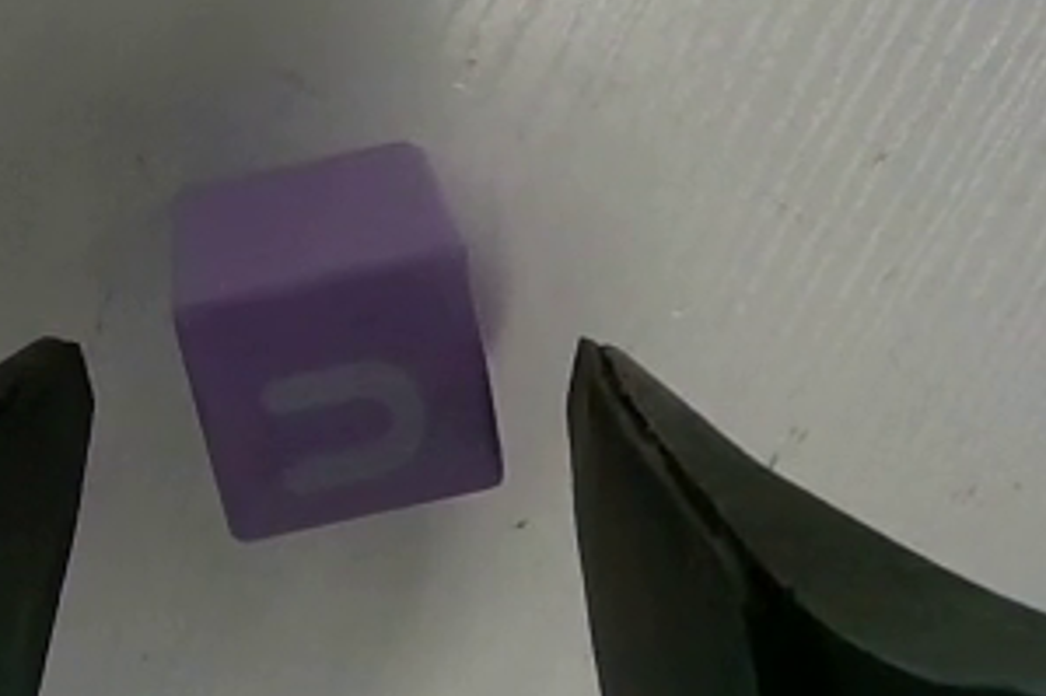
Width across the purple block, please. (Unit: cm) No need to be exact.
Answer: 3
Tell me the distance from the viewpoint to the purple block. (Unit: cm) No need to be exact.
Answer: 13
